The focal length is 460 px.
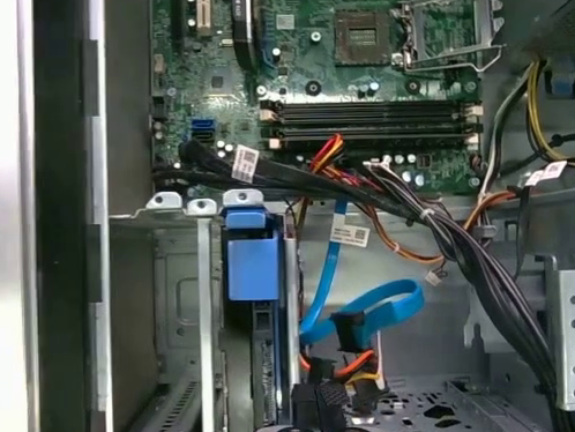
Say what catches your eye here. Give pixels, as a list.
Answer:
- orange-and-red power plug [350, 369]
- loose blue data cable [371, 306]

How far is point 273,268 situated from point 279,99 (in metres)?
0.182

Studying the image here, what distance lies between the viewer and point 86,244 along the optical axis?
183mm

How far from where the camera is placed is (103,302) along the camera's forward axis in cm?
18.6

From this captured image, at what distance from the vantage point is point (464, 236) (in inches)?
10.59

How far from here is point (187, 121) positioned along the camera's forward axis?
341 millimetres

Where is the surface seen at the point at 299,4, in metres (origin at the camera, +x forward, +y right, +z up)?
(0.349, 0.009, 0.160)

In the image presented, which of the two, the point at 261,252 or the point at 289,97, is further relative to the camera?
the point at 289,97

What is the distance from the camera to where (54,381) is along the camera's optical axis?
17.7 centimetres

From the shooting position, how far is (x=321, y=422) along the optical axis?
134mm

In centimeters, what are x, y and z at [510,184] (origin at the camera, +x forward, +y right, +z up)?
(35.1, 17.1, 2.4)

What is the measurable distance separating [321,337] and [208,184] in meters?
0.114

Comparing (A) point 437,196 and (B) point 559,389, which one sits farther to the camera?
(A) point 437,196

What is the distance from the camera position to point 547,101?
0.357 m

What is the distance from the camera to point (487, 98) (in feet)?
1.167

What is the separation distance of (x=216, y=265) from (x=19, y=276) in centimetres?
23.4

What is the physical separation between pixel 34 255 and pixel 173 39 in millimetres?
221
